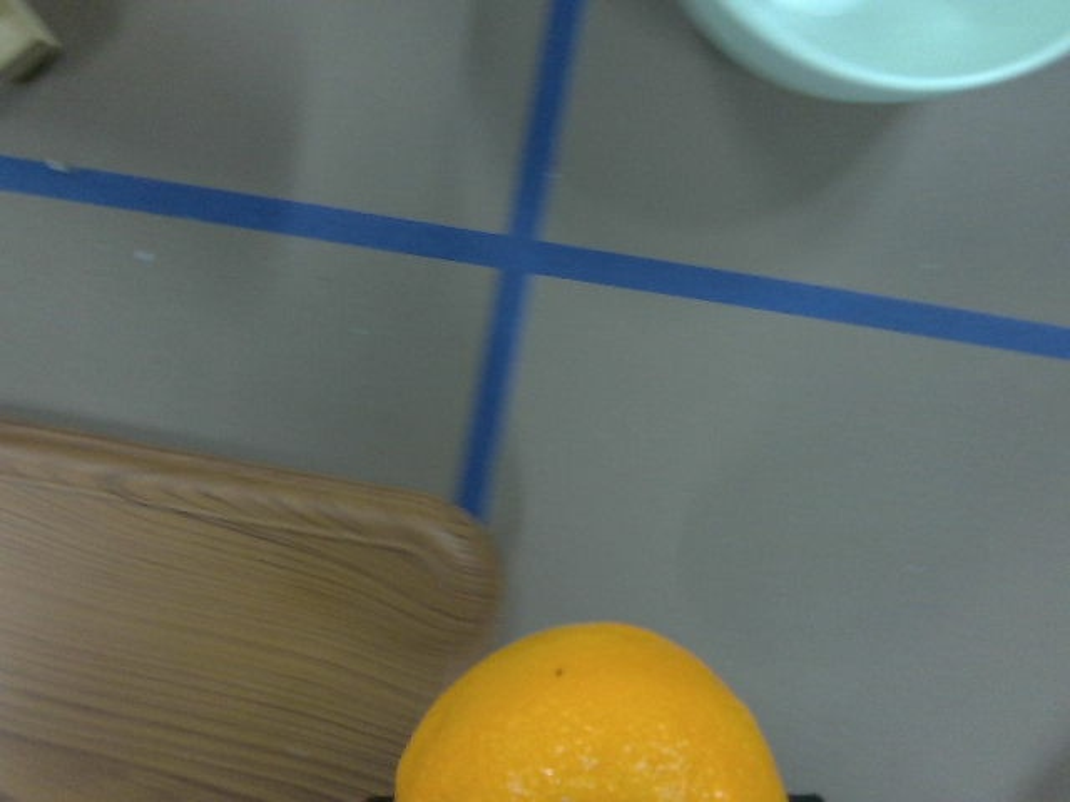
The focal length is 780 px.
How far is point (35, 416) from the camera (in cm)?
23.2
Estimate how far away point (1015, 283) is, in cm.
24.5
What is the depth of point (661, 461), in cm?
24.4
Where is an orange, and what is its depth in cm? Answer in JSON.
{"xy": [585, 710], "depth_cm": 13.6}
